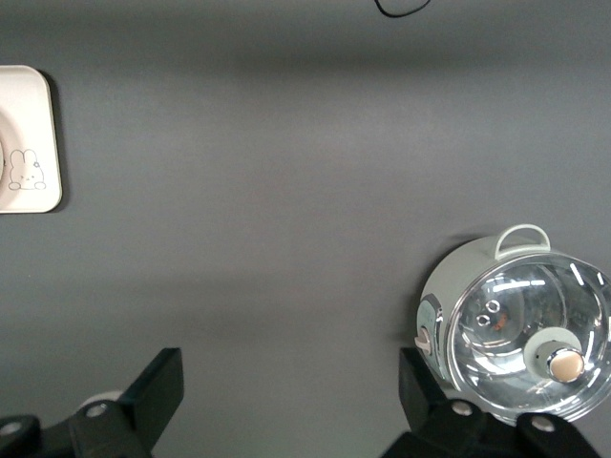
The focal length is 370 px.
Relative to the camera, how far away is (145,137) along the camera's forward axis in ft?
1.863

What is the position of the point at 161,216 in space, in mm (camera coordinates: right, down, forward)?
(-232, -23, 586)

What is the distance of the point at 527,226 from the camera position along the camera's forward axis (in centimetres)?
48.3

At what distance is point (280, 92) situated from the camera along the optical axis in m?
0.554

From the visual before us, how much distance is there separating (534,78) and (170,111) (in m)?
0.549

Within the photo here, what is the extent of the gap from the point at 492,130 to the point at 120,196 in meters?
0.585

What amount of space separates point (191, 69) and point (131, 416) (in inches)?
21.42

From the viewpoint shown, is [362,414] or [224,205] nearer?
[224,205]

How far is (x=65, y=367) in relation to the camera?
62.7 cm

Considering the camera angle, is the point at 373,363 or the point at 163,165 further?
the point at 373,363

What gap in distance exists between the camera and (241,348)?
2.024ft

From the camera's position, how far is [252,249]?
59.1 cm

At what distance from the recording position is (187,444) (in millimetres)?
645

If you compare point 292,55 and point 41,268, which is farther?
point 41,268

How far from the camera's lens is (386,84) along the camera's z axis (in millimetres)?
551

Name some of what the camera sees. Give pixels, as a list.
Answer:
- glass lid (520, 329)

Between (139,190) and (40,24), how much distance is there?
280 millimetres

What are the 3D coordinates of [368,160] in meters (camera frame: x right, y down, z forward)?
(0.092, -0.107, 0.568)
